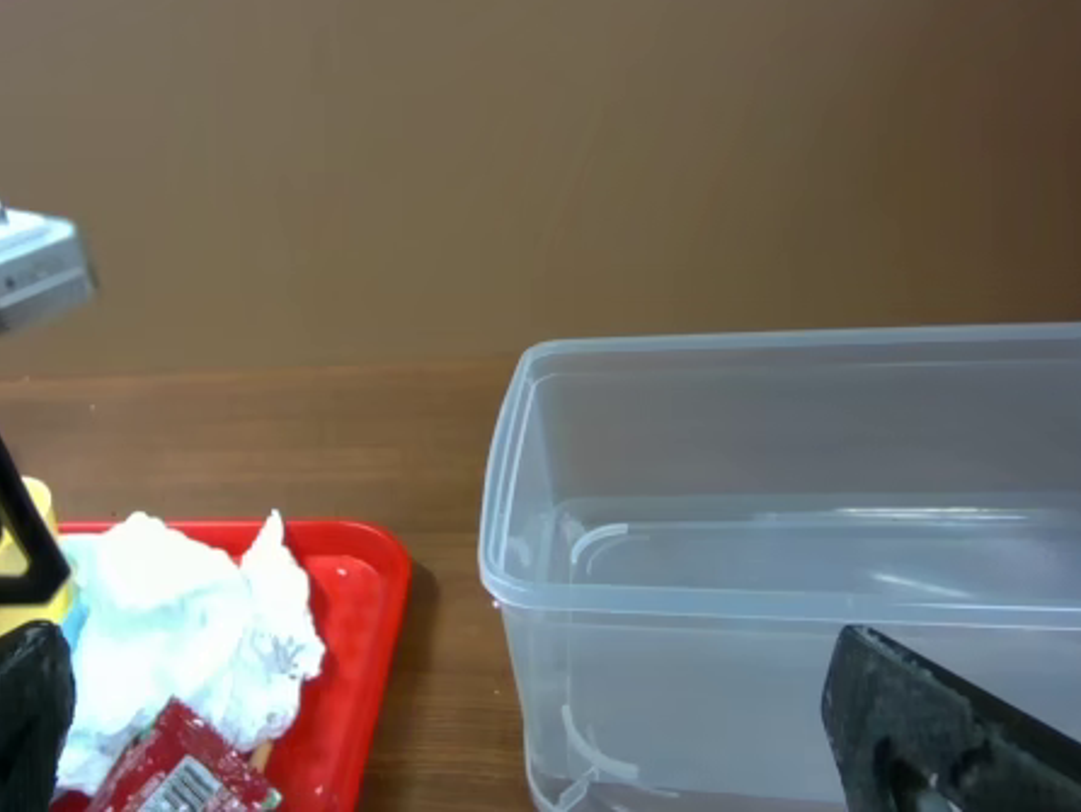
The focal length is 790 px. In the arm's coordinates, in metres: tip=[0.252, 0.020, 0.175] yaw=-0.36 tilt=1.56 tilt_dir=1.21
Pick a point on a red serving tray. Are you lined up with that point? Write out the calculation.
Red serving tray: at (350, 556)
Where the gripper would land if lowered vertically: below the image
Error right in the image ≈ -0.072 m
Error up in the image ≈ 0.261 m
Image right, in the arm's axes = (cos(yaw), sin(yaw)) = (cos(-0.36), sin(-0.36)) = (0.936, -0.352)
Image up, in the arm's axes = (-sin(yaw), cos(yaw)) = (0.352, 0.936)
Move = error right × image right + error up × image up = -0.072 × (0.936, -0.352) + 0.261 × (0.352, 0.936) = (0.024, 0.270) m
New position = tip + move = (0.252, 0.020) + (0.024, 0.270) = (0.276, 0.290) m
Distance to move = √(0.024² + 0.270²) = 0.271 m
Lined up (within 0.02 m)? 0.271 ≥ 0.02, so no
